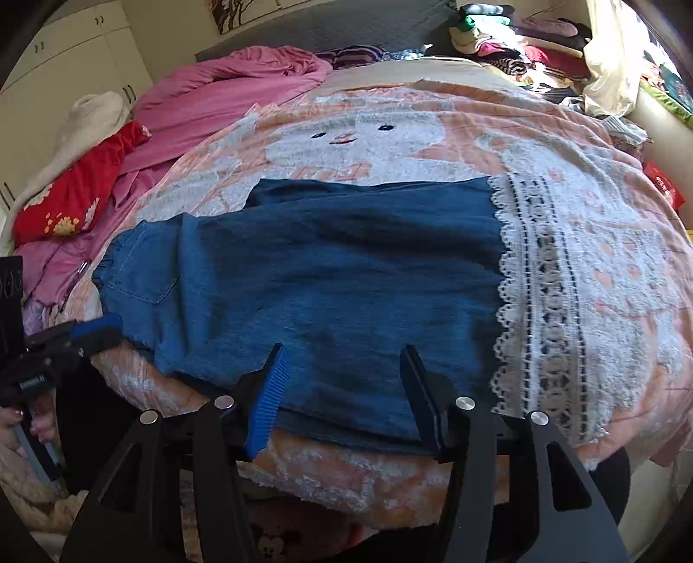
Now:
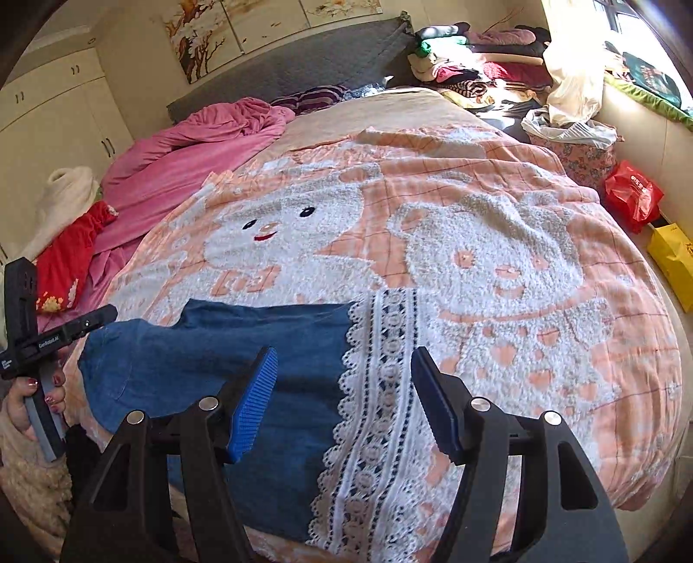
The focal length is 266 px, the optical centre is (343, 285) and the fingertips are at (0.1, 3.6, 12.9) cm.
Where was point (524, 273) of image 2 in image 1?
[600, 198]
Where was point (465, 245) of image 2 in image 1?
[552, 166]
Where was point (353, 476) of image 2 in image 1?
[540, 331]
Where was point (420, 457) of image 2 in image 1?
[592, 304]
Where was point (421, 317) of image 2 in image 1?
[552, 193]
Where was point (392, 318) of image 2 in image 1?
[530, 189]
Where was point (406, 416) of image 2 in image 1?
[568, 268]
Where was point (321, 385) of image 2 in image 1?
[478, 239]
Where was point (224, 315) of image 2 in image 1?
[315, 194]
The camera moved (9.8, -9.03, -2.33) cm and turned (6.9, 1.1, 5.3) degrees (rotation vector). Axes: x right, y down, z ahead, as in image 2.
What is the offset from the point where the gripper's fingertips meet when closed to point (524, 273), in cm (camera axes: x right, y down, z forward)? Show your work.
In image 1: (600, 198)
Lens distortion: too large to triangulate
Depth: about 22.0 cm
Right of the camera: about 17.9 cm
Down from the camera: about -1.2 cm
From the fingertips = (right, down, depth) - fingertips = (17.9, -1.2, 22.0) - (0.1, 3.6, 12.9) = (17.8, -4.8, 9.1) cm
If I closed now, would that point be between the fingertips? no
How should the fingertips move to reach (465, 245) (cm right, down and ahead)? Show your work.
In image 1: (552, 166)
Lens distortion: too large to triangulate
Depth: about 25.9 cm
Right of the camera: about 12.9 cm
Down from the camera: about -4.2 cm
From the fingertips = (right, down, depth) - fingertips = (12.9, -4.2, 25.9) - (0.1, 3.6, 12.9) = (12.8, -7.8, 13.0) cm
If I closed now, would that point be between the fingertips? no
